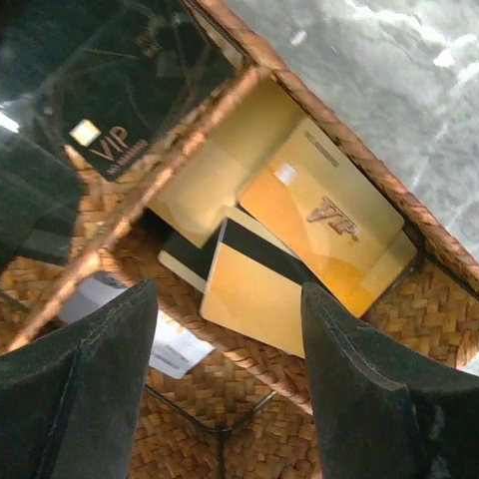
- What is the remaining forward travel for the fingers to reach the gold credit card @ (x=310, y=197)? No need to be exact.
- Approx. 75 millimetres.
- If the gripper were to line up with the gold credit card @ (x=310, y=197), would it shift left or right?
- Right.
